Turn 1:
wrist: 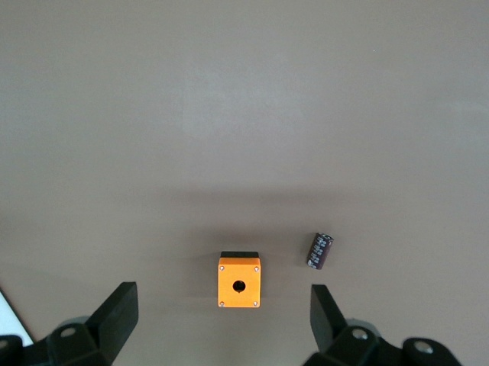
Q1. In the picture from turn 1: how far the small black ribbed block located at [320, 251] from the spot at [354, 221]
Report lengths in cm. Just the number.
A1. 8.8

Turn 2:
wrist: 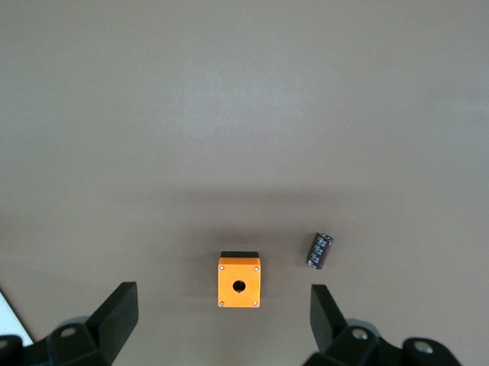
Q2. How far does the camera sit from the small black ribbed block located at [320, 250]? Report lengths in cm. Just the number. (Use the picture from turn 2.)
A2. 53.4

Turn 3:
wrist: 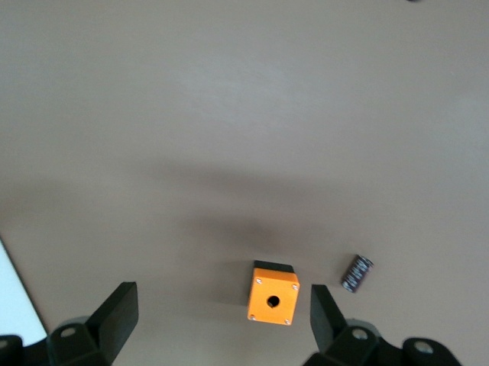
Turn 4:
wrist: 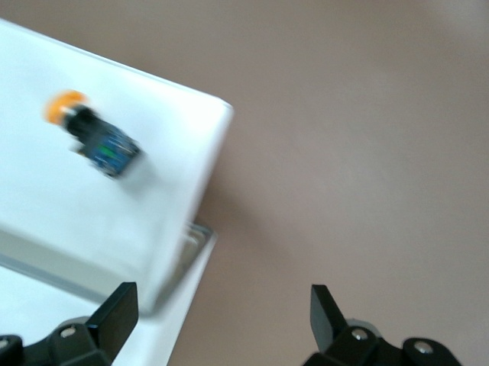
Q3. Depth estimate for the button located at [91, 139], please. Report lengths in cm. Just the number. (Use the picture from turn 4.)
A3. 25.0

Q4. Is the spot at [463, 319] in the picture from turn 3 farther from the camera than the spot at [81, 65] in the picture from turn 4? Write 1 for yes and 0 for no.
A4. 1

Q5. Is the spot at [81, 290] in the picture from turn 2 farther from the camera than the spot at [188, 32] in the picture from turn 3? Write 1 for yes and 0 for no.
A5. 1

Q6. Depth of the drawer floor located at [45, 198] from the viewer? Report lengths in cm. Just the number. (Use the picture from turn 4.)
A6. 28.9

